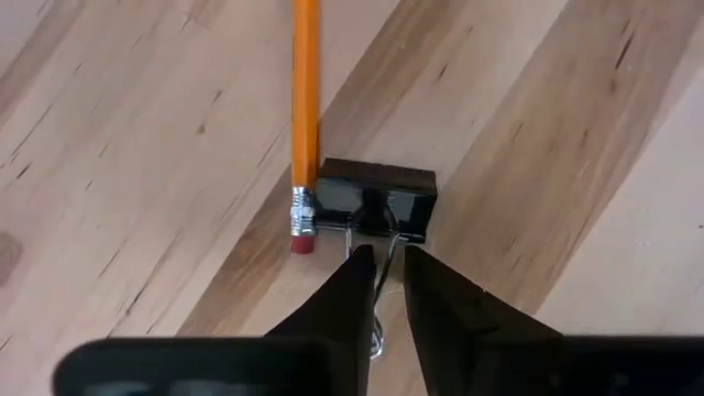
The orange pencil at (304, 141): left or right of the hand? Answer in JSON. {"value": "left"}
